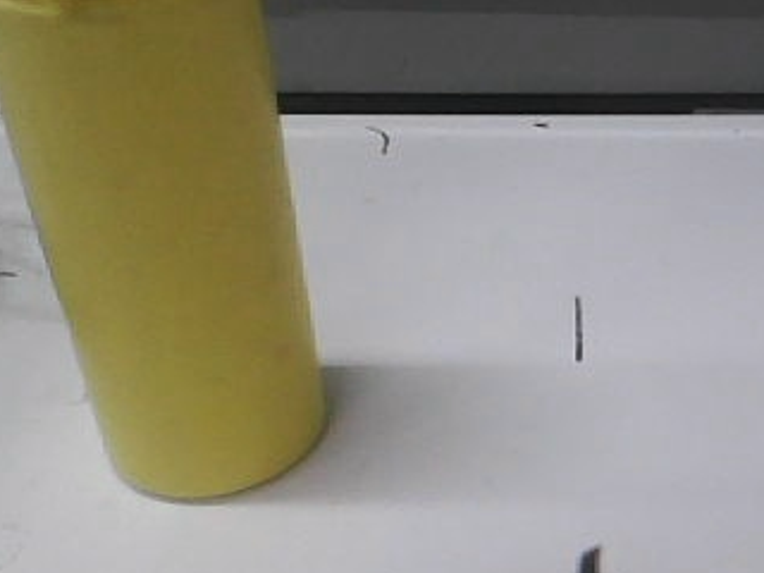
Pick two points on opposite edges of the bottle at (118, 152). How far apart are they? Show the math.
True span ~ 6.0 cm
Endpoints: (19, 173), (281, 120)
Span in the image = sqrt((281 - 19)**2 + (173 - 120)**2) = 267 px
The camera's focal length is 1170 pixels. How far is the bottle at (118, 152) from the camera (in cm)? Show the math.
Distance = focal length * true span / span in the image = 1170 * 6.0 / 267 = 26.3 cm
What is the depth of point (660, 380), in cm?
37.5
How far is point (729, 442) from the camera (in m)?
0.350
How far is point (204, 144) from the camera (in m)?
0.268
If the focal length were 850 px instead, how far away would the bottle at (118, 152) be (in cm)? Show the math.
Distance = focal length * true span / span in the image = 850 * 6.0 / 267 = 19.1 cm
